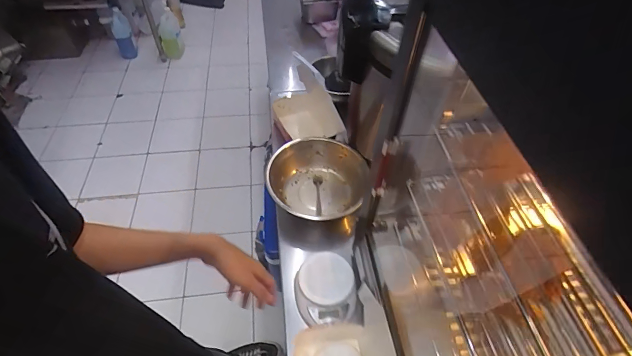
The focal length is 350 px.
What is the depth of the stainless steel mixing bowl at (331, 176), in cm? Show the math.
Edges: (264, 177), (369, 177)
Physical size ≈ 25.1 cm
Size in pixels = 369 - 264 = 105 px
Distance from the camera = focal length × physical size / size in pixels = 350 × 25.1 / 105 = 83.7 cm
